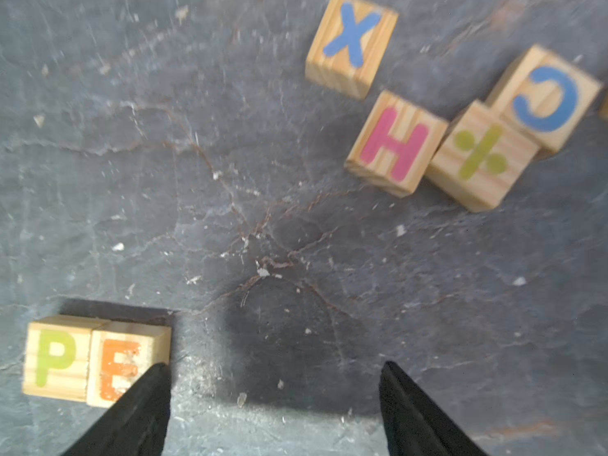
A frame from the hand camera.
Q: quick check: gripper to the left of the sign block located at (x=483, y=157)?
a. Yes
b. No
A: a
Q: In which vertical direction, as seen in the image, should the gripper move to get closer to the sign block located at (x=483, y=157)?
a. up
b. down
A: a
Q: From the camera's viewpoint, is the gripper to the left of the cube located at (x=543, y=94)?
a. Yes
b. No
A: a
